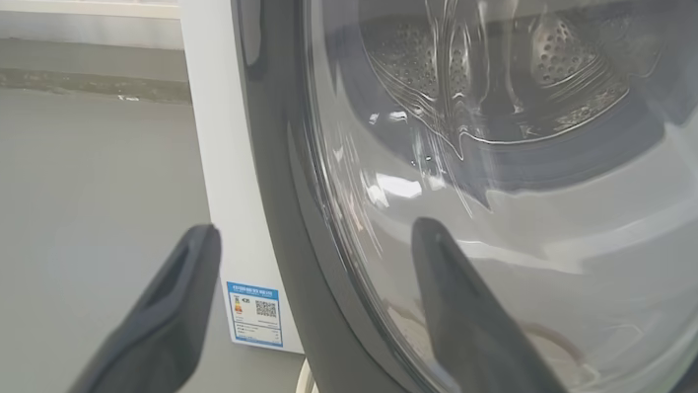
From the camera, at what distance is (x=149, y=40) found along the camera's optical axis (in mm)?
1233

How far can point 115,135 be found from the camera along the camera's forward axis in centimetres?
107.4

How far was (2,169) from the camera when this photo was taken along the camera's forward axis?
0.959m

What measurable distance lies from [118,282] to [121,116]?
0.568 meters

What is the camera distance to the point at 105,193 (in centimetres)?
91.1

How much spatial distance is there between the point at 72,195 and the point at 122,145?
177mm

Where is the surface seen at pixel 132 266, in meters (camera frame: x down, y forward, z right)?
(0.110, 0.766, -0.341)

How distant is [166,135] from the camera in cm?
107.8

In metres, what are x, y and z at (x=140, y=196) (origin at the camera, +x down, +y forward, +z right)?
(0.002, 0.903, -0.392)

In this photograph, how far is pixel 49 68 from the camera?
46.17 inches

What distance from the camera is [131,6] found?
3.696 ft

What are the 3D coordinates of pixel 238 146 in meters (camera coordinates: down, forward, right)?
(-0.047, 0.459, -0.106)

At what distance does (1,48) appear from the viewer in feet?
4.159

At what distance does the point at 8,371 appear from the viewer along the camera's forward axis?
0.608 meters
